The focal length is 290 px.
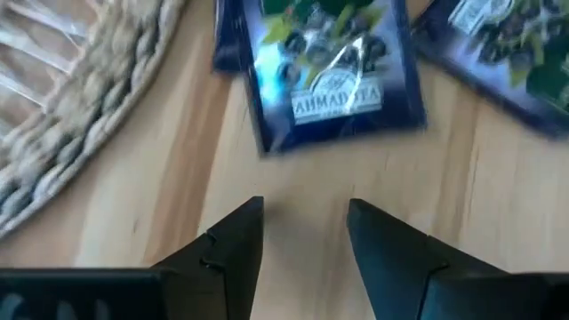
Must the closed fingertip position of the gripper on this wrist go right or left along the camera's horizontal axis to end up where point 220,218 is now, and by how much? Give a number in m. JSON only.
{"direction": "left", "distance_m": 0.035}

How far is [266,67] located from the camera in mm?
109

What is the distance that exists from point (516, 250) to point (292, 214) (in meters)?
0.087

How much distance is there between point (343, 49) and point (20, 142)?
0.417 feet

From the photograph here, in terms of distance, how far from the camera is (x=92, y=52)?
0.111m

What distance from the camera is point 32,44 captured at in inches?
4.37

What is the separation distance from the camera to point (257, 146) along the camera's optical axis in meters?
0.111

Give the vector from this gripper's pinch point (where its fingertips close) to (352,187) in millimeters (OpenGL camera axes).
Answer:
(15, 10, -1)

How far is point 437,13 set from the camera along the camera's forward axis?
0.374ft

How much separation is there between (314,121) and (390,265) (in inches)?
2.24

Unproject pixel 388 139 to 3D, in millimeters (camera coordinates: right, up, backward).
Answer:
(40, 9, -112)

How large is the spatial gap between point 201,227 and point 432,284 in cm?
7.9

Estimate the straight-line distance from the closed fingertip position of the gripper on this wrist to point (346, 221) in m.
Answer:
0.013

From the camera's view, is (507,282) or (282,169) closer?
(507,282)

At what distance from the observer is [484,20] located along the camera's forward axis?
0.372 feet

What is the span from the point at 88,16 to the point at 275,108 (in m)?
0.083

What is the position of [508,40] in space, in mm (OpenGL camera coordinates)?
(87, 48, -113)

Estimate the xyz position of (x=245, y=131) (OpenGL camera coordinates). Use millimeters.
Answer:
(-16, 12, -111)

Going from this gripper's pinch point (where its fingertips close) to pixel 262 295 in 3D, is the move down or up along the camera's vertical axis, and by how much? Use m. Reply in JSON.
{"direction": "down", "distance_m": 0.031}

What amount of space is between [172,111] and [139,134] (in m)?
0.015

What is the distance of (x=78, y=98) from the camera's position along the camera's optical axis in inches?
4.30

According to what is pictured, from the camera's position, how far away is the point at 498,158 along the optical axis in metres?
0.112

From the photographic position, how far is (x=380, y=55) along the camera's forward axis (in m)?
0.108
